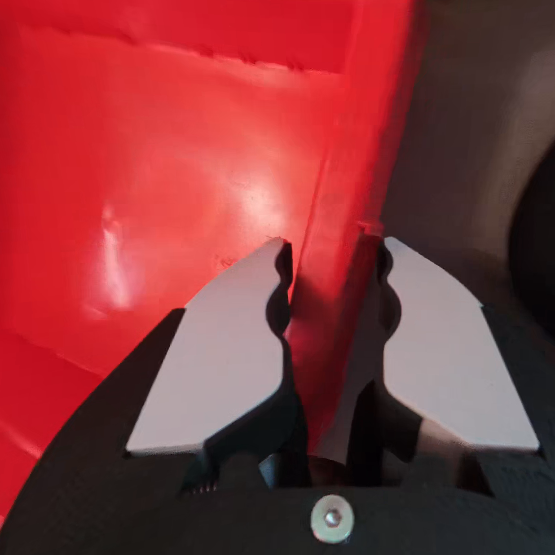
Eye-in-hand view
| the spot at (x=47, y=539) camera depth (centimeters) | 6 |
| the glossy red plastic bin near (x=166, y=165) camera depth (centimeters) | 19 |
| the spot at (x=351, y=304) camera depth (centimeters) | 13 |
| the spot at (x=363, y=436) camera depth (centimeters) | 16 |
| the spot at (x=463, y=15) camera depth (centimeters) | 12 |
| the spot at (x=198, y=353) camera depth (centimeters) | 8 |
